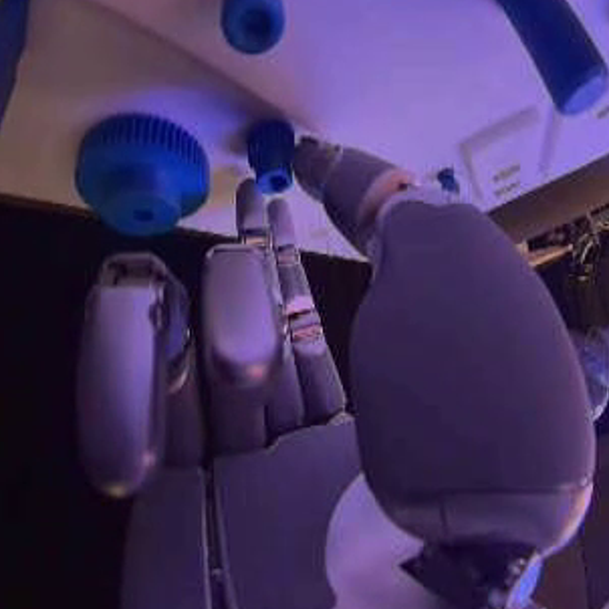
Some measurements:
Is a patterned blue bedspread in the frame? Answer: No
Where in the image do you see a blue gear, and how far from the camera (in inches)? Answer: [140, 170], 3.7 inches
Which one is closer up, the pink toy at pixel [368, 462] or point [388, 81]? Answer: Not visible
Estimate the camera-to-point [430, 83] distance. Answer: 3.3 inches
